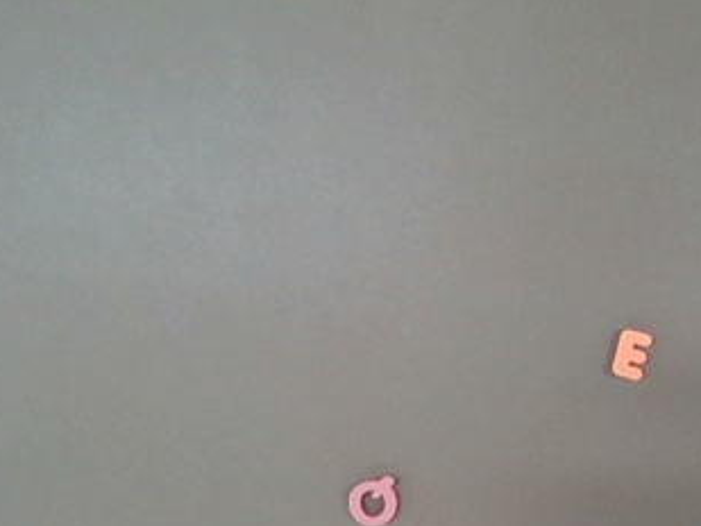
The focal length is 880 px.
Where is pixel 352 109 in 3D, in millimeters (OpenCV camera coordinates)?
(3, -100, 602)

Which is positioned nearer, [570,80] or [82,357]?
[570,80]

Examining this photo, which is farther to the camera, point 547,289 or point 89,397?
point 89,397

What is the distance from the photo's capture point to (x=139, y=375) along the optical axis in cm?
62.8

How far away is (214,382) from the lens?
61.9cm

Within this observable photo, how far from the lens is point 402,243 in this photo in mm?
597

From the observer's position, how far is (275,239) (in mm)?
612

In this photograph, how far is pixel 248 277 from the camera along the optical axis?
615 millimetres

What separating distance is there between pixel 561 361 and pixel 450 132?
0.169 metres

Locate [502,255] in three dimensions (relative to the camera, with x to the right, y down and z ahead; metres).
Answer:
(0.102, -0.005, 0.586)

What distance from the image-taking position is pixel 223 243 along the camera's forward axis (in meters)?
0.617

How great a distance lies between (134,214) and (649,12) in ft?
1.200

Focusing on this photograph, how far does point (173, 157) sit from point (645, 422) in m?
0.363

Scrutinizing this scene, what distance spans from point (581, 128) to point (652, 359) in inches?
6.34

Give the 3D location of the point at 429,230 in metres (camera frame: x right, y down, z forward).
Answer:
(0.054, -0.022, 0.594)

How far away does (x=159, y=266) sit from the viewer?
625 millimetres

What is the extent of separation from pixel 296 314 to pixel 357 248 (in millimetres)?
61

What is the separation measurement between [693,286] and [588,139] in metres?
0.120

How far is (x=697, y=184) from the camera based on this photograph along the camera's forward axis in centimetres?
56.3

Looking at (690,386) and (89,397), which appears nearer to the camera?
(690,386)

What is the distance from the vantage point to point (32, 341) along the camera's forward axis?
0.640m
